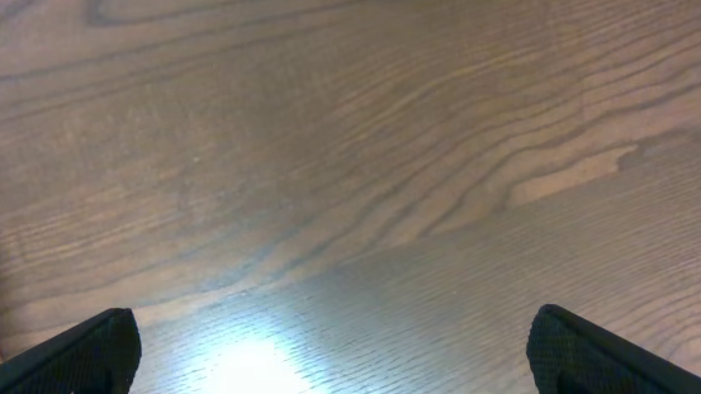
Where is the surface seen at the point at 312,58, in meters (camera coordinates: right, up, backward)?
(-0.031, 0.113, -0.333)

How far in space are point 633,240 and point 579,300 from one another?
0.069 metres

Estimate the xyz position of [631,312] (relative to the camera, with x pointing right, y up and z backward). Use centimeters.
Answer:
(24.0, -9.9, -36.3)

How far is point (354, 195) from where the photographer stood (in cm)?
34.1

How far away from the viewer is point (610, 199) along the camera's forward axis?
1.173ft

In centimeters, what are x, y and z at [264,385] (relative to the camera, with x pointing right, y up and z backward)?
(-7.2, -15.7, -34.2)

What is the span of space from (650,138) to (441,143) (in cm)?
18.0

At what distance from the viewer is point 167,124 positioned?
1.070 ft

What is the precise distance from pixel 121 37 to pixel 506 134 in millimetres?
327

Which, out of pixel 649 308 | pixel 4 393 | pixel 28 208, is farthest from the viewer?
pixel 649 308

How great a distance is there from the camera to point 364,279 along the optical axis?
344 millimetres

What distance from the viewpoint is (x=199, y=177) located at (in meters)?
0.330

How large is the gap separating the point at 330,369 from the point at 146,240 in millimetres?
186

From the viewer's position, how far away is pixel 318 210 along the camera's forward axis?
1.112 feet

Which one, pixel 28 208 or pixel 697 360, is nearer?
pixel 28 208

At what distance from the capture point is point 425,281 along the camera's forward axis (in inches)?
13.72

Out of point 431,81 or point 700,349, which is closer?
point 431,81

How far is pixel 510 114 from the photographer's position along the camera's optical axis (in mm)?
348

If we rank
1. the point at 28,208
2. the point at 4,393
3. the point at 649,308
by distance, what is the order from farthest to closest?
the point at 649,308, the point at 28,208, the point at 4,393

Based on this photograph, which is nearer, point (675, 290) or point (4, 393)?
point (4, 393)

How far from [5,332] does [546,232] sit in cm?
45.7

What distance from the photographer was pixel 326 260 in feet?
1.120

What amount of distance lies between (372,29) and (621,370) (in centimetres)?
31.5
